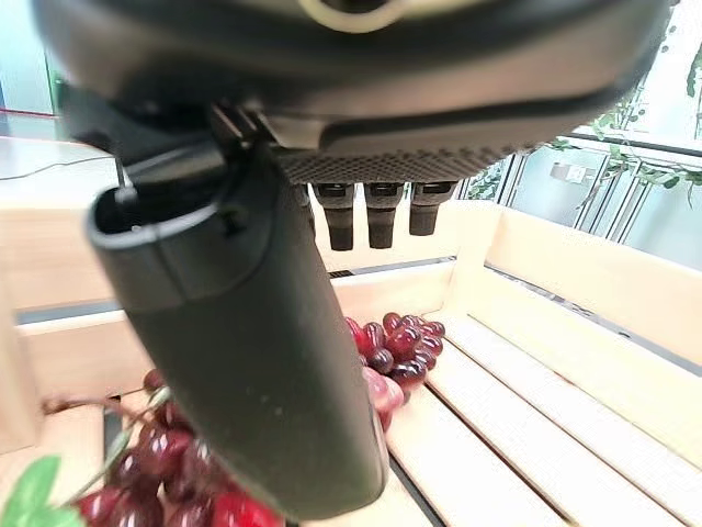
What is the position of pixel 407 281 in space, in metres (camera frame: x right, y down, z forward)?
(0.062, 0.012, 0.366)

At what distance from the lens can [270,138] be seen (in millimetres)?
57

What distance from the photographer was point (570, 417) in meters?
0.269

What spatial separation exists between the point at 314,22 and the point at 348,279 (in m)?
0.284

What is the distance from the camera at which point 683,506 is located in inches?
8.19

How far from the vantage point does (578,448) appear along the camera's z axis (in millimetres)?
251

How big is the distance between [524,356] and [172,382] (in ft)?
1.138

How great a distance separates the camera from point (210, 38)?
0.138 feet

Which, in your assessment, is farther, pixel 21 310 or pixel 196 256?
pixel 21 310

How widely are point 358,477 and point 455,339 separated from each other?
0.935ft

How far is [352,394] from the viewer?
0.084 metres

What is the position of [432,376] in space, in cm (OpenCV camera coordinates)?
(7.6, 9.8, 30.6)

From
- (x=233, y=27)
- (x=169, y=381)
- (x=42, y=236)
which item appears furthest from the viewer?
(x=42, y=236)

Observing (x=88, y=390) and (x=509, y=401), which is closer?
(x=88, y=390)

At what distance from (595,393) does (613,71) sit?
1.055 ft

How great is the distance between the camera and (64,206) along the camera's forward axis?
17.5cm

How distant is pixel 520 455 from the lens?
0.238 metres

